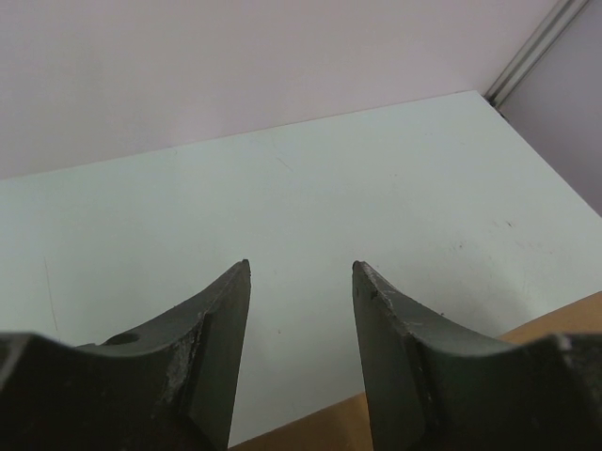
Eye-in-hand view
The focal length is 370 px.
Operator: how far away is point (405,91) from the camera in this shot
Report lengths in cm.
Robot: 54 cm
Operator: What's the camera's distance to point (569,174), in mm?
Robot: 616 mm
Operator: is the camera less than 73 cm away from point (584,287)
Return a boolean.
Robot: true
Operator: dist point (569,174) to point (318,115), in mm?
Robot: 454 mm
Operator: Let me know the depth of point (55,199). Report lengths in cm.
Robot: 34 cm
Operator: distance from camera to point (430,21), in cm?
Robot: 44 cm
